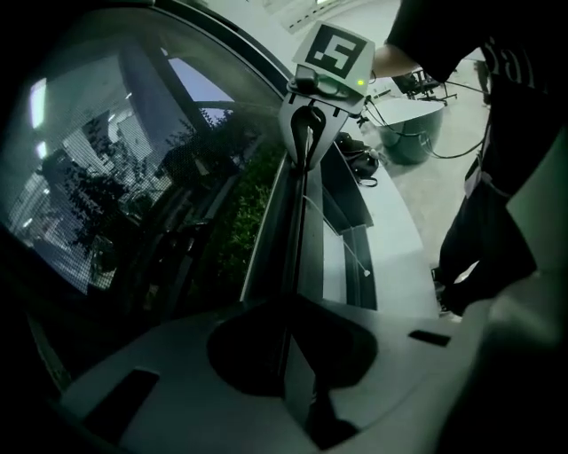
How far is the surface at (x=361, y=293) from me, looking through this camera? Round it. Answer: 59 centimeters.
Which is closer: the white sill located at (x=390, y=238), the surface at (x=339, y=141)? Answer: The white sill located at (x=390, y=238).
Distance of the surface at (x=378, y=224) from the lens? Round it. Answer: 74 centimeters.
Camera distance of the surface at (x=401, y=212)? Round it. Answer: 69 centimeters.
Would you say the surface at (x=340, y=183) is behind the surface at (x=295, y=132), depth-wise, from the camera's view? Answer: Yes.
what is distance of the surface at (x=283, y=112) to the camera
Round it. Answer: 16 centimeters.
